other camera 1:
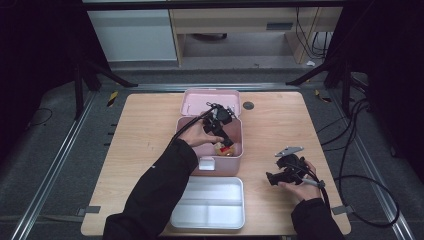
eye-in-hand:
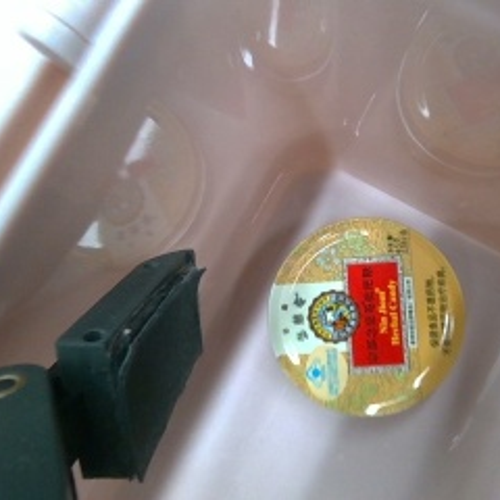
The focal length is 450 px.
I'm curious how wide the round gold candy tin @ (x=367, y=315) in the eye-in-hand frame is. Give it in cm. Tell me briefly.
Close to 7.0 centimeters.
